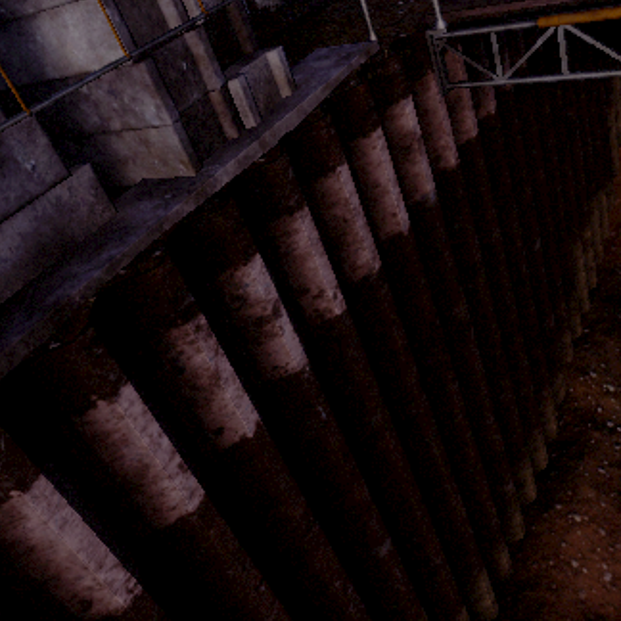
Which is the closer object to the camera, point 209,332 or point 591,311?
point 209,332

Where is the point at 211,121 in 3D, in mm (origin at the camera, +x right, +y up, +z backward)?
(-616, 1208, -3752)

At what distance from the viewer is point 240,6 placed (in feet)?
13.0

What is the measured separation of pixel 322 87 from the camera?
13.6 feet

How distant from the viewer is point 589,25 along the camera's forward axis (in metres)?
8.22

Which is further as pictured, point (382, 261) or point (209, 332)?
point (382, 261)

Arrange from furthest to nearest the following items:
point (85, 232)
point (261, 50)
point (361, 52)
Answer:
point (361, 52), point (261, 50), point (85, 232)

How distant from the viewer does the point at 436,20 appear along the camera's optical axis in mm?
4416

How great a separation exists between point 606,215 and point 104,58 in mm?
8893

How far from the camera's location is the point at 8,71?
3.73 m

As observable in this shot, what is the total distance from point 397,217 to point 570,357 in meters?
5.47

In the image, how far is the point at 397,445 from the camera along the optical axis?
201 inches

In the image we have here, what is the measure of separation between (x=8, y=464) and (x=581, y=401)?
7.95m

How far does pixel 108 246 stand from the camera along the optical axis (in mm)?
3237

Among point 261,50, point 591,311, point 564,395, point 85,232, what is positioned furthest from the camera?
point 591,311

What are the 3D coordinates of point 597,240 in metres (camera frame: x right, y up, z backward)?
(4.62, 1.17, -9.60)

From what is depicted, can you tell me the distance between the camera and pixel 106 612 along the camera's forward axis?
3.17 meters

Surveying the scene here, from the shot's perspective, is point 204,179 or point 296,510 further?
point 296,510

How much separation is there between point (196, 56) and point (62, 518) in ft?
8.29

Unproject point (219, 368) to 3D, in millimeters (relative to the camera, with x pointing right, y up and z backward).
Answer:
(-480, -282, -3398)

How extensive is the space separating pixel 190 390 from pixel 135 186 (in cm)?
132

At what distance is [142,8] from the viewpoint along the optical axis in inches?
130

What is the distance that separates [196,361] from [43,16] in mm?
2085
